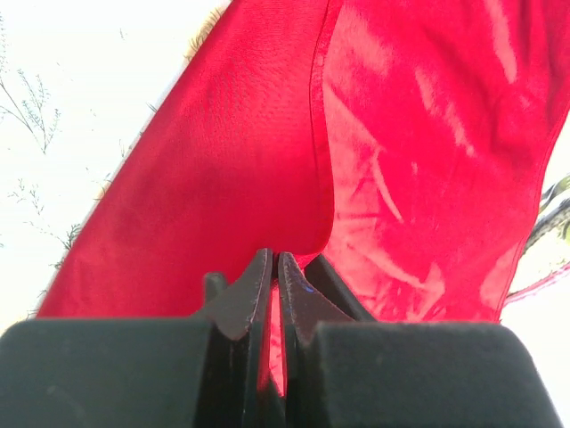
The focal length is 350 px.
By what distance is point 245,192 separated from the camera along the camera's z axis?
0.214 m

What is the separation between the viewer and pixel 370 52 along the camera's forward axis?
204mm

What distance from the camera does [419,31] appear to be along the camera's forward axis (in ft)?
0.684

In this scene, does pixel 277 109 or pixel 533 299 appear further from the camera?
pixel 533 299

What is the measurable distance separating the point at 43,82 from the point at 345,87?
158 mm

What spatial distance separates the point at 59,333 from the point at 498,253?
43.5 centimetres

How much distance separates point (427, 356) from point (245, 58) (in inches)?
7.01

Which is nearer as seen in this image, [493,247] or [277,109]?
[277,109]

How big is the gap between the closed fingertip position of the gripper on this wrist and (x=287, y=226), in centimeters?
8.8

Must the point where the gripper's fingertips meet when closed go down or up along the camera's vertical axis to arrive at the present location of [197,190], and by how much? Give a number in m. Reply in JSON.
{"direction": "up", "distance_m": 0.034}

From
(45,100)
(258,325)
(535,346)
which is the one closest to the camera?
(258,325)

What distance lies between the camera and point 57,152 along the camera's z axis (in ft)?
0.562

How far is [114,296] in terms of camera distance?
0.699ft

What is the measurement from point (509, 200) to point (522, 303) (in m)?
0.238

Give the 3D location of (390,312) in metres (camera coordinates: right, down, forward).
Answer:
(0.117, 0.099, 0.363)

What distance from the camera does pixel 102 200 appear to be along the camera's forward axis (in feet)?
0.627

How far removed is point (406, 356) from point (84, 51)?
7.04 inches

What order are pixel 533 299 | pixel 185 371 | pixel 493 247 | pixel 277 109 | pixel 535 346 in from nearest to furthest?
pixel 185 371 → pixel 277 109 → pixel 493 247 → pixel 533 299 → pixel 535 346

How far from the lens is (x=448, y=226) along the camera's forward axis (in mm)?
324

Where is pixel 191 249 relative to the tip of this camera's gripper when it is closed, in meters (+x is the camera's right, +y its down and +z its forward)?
(-0.052, 0.002, 0.066)

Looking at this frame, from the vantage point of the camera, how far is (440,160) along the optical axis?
274mm

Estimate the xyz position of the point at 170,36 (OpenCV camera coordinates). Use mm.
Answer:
(-51, -85, 163)

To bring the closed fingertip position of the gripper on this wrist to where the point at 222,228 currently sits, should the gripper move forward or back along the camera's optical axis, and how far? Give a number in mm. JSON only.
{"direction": "forward", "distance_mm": 68}

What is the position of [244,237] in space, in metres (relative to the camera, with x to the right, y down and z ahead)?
(-0.022, 0.013, 0.226)

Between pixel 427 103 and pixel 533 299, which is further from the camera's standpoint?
pixel 533 299

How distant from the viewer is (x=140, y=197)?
0.193 m

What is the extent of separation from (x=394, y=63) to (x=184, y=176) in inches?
5.68
